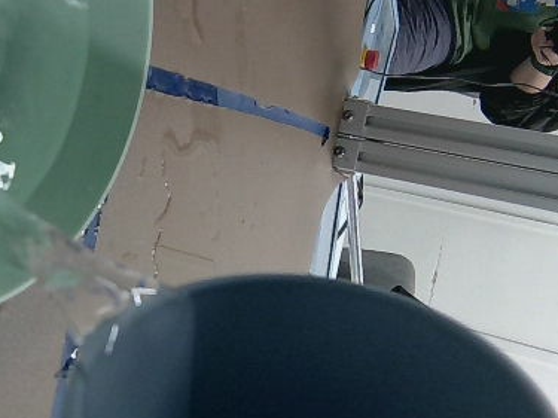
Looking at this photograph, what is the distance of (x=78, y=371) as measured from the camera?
110 mm

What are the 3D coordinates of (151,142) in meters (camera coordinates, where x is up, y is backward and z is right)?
(0.030, -0.303, -0.057)

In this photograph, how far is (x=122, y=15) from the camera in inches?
7.50

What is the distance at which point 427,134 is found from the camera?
0.600 metres

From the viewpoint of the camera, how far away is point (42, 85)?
19.1 cm

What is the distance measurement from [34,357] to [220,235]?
6.93 inches

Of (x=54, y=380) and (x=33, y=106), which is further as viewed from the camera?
(x=54, y=380)

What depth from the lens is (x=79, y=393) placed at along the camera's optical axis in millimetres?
105

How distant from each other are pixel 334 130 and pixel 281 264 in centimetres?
13.3

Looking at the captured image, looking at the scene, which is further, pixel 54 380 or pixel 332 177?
pixel 332 177

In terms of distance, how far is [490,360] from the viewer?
129 mm

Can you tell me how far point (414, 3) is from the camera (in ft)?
4.822

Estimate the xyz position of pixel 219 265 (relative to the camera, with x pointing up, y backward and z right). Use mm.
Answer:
(-35, -421, -37)

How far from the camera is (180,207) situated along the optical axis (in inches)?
13.76

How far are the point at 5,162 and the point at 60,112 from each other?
2.2cm

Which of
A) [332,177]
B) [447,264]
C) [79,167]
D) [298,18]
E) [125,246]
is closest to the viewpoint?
[79,167]

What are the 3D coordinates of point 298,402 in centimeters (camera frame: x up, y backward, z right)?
(-4.1, -14.6, 0.4)

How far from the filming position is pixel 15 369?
24.1 cm

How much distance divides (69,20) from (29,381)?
137mm

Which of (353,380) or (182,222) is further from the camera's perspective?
(182,222)

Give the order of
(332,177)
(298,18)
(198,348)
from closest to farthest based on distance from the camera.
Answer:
(198,348), (298,18), (332,177)

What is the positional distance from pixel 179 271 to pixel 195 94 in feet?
0.312

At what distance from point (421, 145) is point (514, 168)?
7.5 centimetres
